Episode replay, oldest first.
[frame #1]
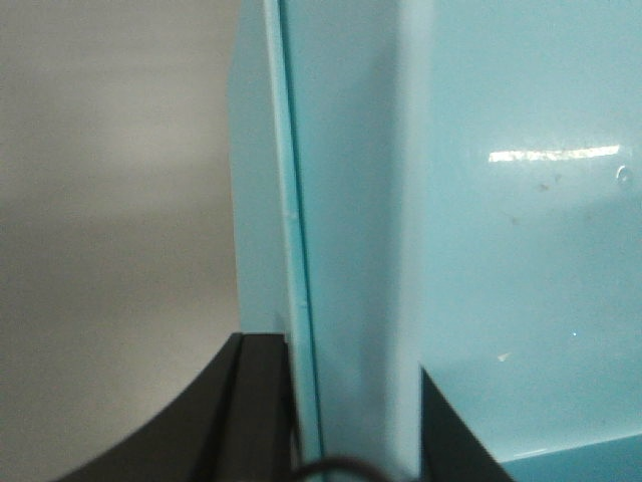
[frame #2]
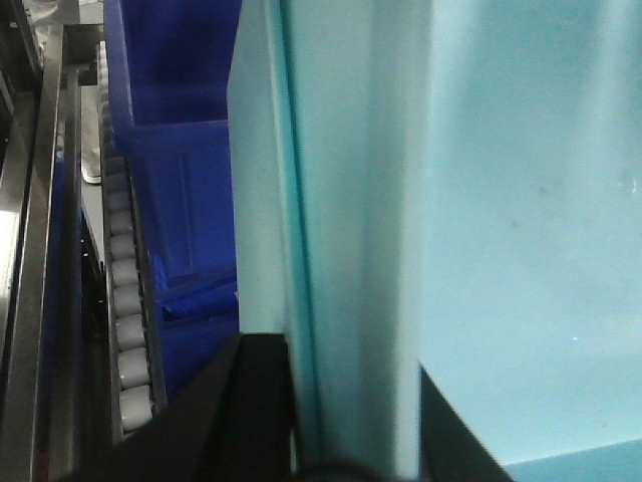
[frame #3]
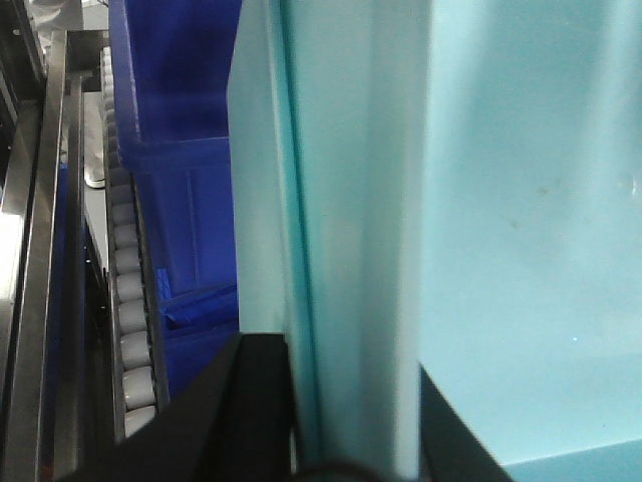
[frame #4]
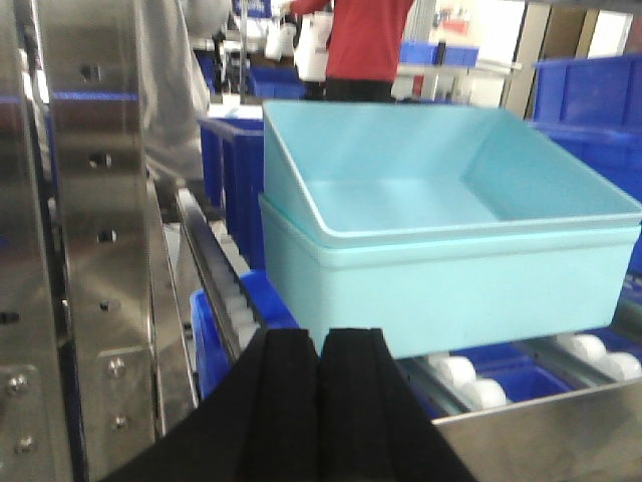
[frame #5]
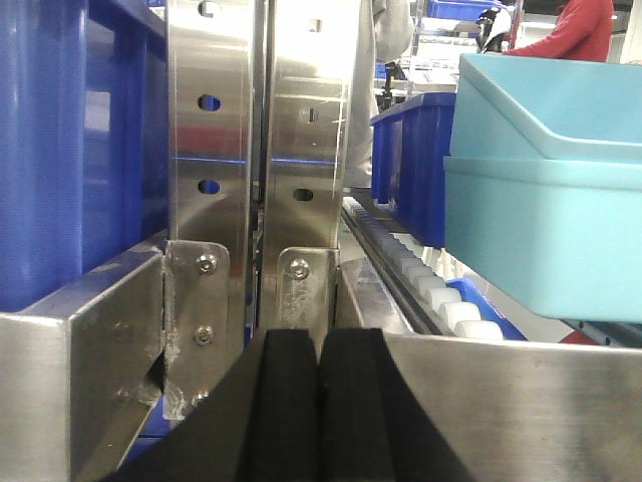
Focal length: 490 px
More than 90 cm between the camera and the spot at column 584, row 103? no
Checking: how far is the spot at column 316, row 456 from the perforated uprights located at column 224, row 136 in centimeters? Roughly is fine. Straight line: 22 cm.
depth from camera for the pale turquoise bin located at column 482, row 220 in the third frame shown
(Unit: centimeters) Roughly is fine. 18 cm or so.
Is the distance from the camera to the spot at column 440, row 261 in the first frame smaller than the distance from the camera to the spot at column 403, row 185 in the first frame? no
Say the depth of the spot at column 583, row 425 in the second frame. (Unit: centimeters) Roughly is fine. That's 22 cm.
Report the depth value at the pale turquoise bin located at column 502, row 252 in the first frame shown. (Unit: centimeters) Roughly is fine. About 18 cm.
